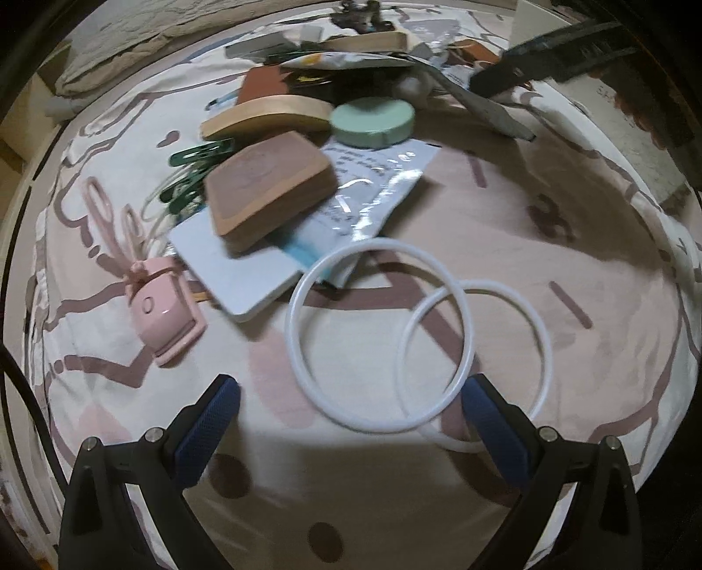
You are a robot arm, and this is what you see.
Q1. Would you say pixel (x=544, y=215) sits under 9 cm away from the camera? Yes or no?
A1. no

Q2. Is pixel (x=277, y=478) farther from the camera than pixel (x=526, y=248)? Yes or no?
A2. no

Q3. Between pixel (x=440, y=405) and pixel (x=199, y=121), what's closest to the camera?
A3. pixel (x=440, y=405)

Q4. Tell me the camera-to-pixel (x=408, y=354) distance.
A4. 12.7 cm

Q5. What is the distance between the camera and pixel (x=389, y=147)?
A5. 13.9 cm

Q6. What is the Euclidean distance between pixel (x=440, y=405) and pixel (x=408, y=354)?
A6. 3.0 cm

